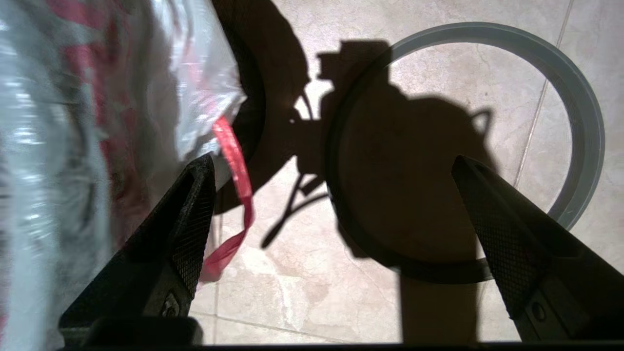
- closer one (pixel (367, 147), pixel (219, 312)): Pixel (367, 147)
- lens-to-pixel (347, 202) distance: 13.5in
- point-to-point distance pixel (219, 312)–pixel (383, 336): 8.1in
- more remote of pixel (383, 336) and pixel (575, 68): Pixel (383, 336)
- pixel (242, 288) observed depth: 15.2in
